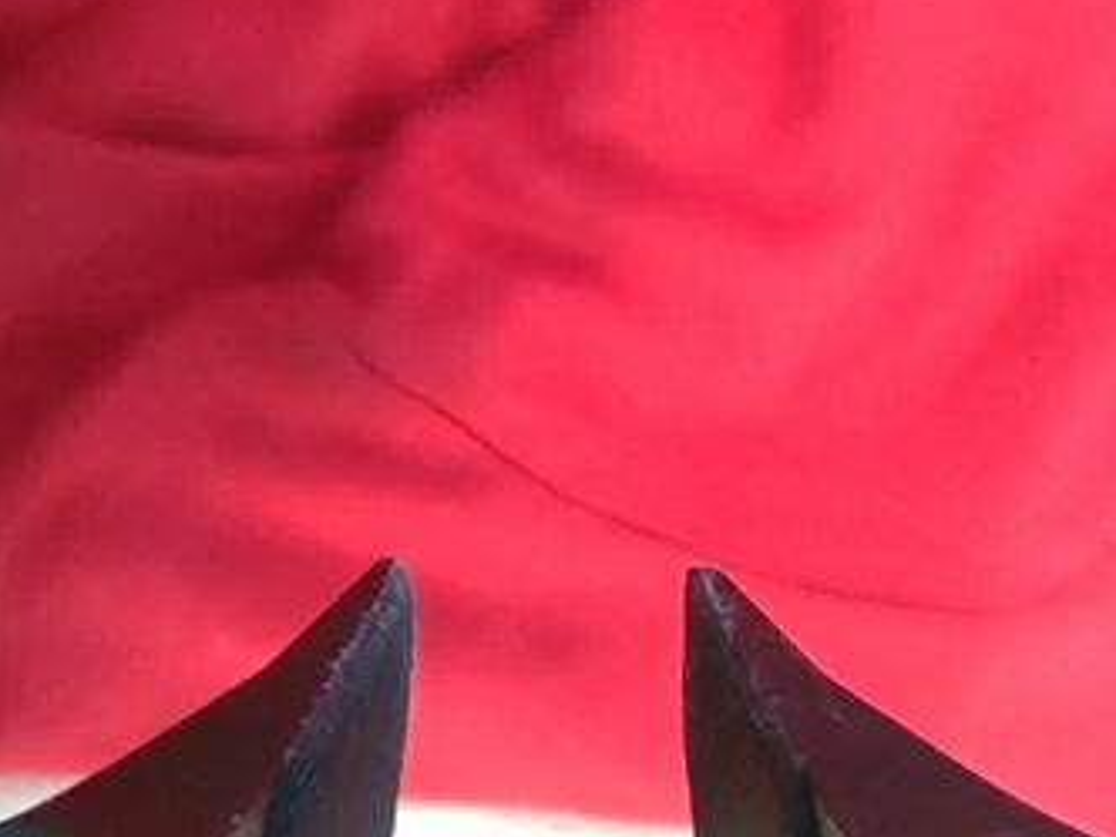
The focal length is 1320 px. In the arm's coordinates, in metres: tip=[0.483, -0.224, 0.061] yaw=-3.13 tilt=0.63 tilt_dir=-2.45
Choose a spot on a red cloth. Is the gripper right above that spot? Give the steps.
Red cloth: pixel (929, 122)
Going straight down, the gripper lands at: (397, 447)
Error right in the image ≈ 0.083 m
Error up in the image ≈ 0.036 m
Image right, in the arm's axes = (cos(yaw), sin(yaw)) = (cos(-3.13), sin(-3.13)) = (-1.000, -0.012)
Image up, in the arm's axes = (-sin(yaw), cos(yaw)) = (0.012, -1.000)
Move = error right × image right + error up × image up = 0.083 × (-1.000, -0.012) + 0.036 × (0.012, -1.000) = (-0.083, -0.037) m
Goal = tip + move = (0.483, -0.224) + (-0.083, -0.037) = (0.400, -0.261) m
Distance to move = √((-0.083)² + (-0.037)²) = 0.091 m
Lined up (within 0.02 m)? 0.091 ≥ 0.02, so no
